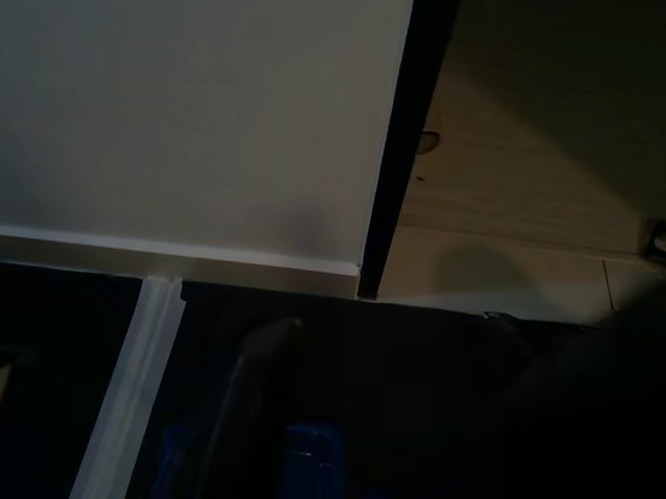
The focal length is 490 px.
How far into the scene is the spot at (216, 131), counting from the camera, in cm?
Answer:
I'd say 50.3 cm.
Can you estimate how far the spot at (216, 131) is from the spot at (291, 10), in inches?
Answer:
roughly 6.4 in
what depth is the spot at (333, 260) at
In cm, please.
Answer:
It's roughly 71.1 cm from the lens.
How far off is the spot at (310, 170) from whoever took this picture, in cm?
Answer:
Looks like 53.5 cm.
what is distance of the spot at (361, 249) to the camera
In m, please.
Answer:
Maybe 0.677 m.
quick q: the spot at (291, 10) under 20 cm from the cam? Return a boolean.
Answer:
False
